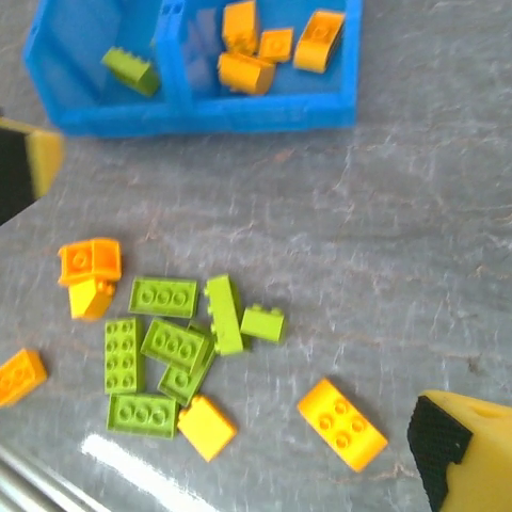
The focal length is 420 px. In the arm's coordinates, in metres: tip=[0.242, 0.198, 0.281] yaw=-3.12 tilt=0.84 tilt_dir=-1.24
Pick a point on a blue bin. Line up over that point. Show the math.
Blue bin: pixel (208, 112)
Spot straight below the gripper: (310, 400)
Offset right in the image ≈ -0.064 m
Offset up in the image ≈ 0.247 m
Image right, in the arm's axes = (cos(yaw), sin(yaw)) = (cos(-3.12), sin(-3.12)) = (-1.000, -0.022)
Image up, in the arm's axes = (-sin(yaw), cos(yaw)) = (0.022, -1.000)
Move = offset right × image right + offset up × image up = -0.064 × (-1.000, -0.022) + 0.247 × (0.022, -1.000) = (0.069, -0.246) m
Goal = tip + move = (0.242, 0.198) + (0.069, -0.246) = (0.311, -0.048) m
Length of the move = √(0.069² + (-0.246)²) = 0.255 m
Lined up before moving (within 0.02 m)? 0.255 ≥ 0.02, so no
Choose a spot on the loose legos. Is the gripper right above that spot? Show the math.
Loose legos: pixel (165, 347)
Spot straight below the gripper: (310, 400)
Offset right in the image ≈ -0.118 m
Offset up in the image ≈ 0.045 m
Image right, in the arm's axes = (cos(yaw), sin(yaw)) = (cos(-3.12), sin(-3.12)) = (-1.000, -0.022)
Image up, in the arm's axes = (-sin(yaw), cos(yaw)) = (0.022, -1.000)
Move = offset right × image right + offset up × image up = -0.118 × (-1.000, -0.022) + 0.045 × (0.022, -1.000) = (0.119, -0.042) m
Goal = tip + move = (0.242, 0.198) + (0.119, -0.042) = (0.361, 0.156) m
Length of the move = √(0.119² + (-0.042)²) = 0.126 m
Lined up (within 0.02 m)? 0.126 ≥ 0.02, so no
